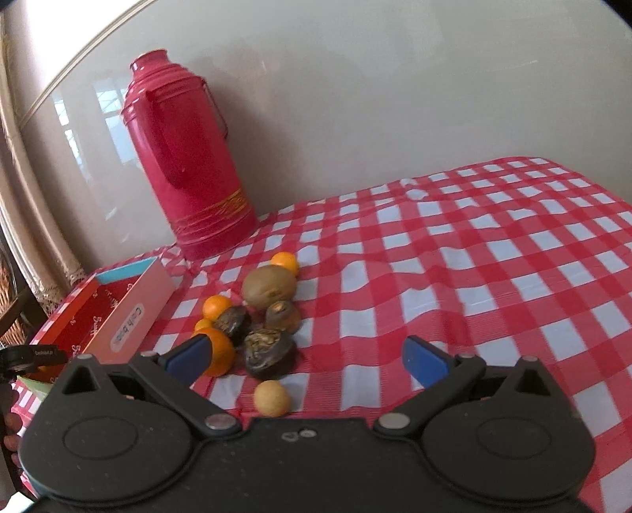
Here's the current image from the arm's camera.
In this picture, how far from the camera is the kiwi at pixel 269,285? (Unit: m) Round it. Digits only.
0.28

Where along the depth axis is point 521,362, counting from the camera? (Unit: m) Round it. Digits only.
0.07

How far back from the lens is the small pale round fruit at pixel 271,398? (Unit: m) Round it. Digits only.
0.19

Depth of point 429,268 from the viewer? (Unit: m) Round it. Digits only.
0.27

